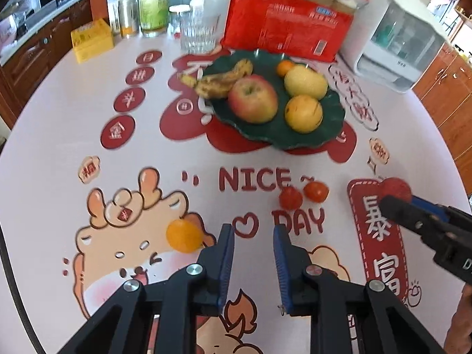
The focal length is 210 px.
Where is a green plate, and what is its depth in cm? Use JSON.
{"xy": [333, 118], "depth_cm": 31.3}
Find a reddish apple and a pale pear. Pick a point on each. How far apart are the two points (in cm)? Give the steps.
Reddish apple: at (253, 99), depth ≈ 24.0 cm
Pale pear: at (306, 84), depth ≈ 28.8 cm
Difference in the image plane ≈ 9.5 cm
Depth difference = 28.8 - 24.0 = 4.8 cm
Straight-line distance = √(difference in the image plane² + depth difference²) = √(9.5² + 4.8²) = 10.6 cm
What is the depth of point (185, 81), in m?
0.238
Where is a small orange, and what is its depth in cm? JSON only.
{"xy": [184, 236], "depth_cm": 18.1}
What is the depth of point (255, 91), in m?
0.242
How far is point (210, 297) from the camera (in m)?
0.069
